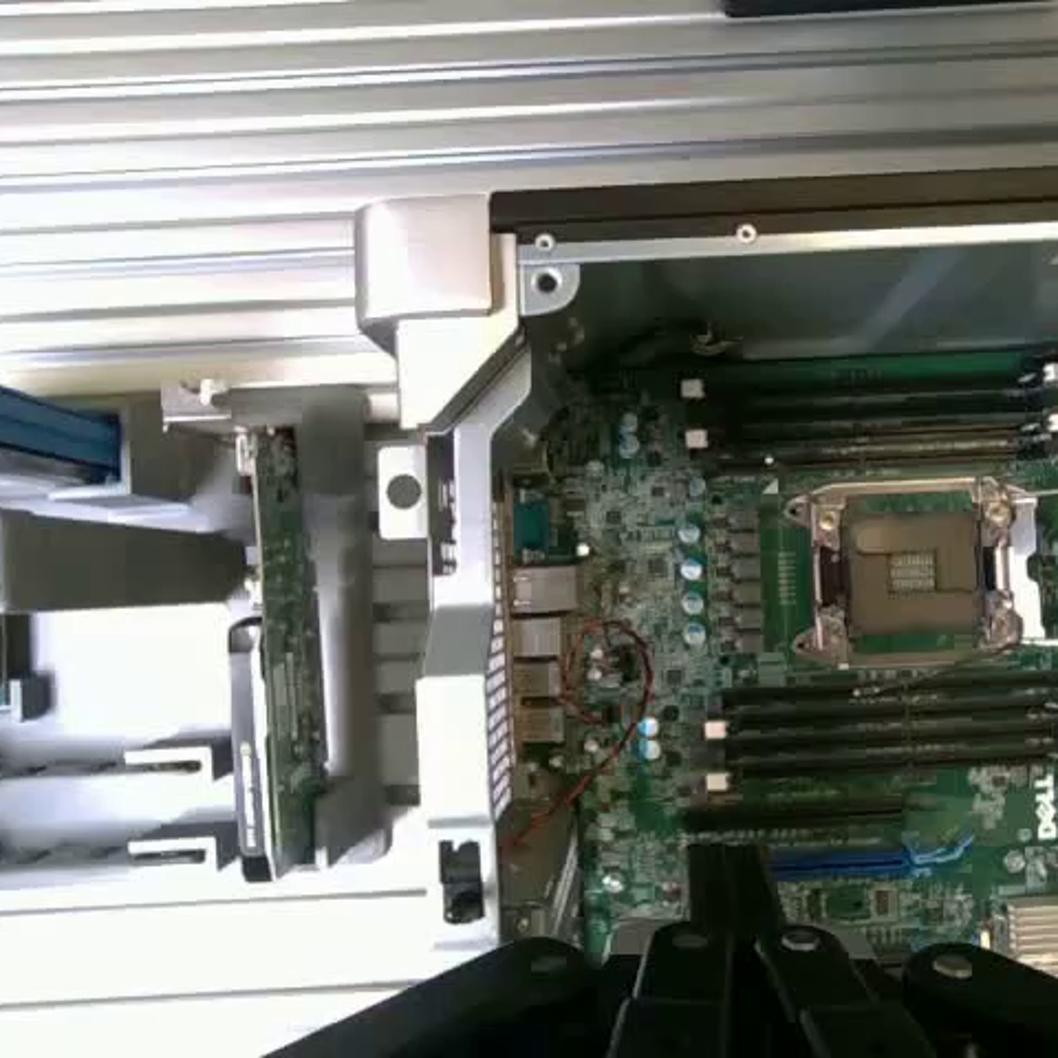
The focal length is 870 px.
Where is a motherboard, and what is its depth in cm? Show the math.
Location: (854, 616)
Edges: (886, 356), (897, 962)
Apparent span = √((897 - 886)² + (962 - 356)²) = 606 px
Physical span ≈ 25.1 cm
Distance from the camera = focal length × physical span / apparent span = 870 × 25.1 / 606 = 36.0 cm
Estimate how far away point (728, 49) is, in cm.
38.6
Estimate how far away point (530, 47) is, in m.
0.390
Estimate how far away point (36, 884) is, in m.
0.364
